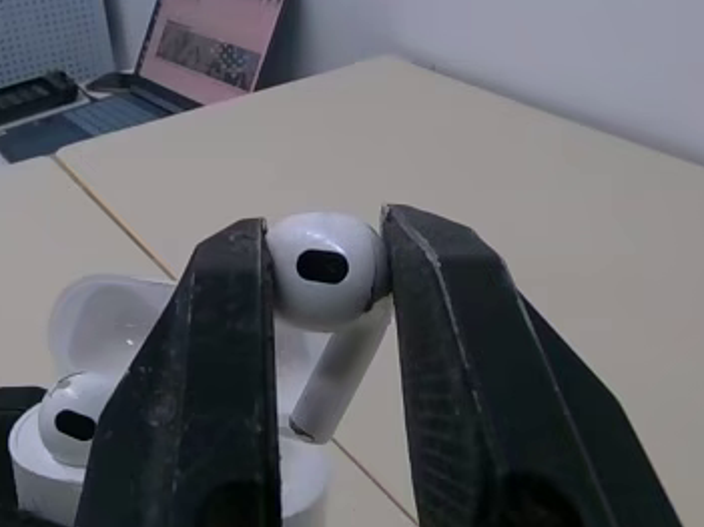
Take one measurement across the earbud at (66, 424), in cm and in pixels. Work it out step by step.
True span ≈ 1.3 cm
Endpoints: (54, 458), (86, 374)
Apparent span = √((86 - 54)² + (458 - 374)²) = 90 px
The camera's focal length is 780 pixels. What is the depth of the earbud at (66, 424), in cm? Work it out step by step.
Depth = focal length × true span / apparent span = 780 × 1.3 / 90 = 11.3 cm
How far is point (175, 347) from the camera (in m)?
0.071
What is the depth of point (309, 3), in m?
1.045
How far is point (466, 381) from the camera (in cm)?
6.6
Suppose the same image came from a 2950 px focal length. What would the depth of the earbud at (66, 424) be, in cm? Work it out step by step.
Depth = focal length × true span / apparent span = 2950 × 1.3 / 90 = 42.6 cm
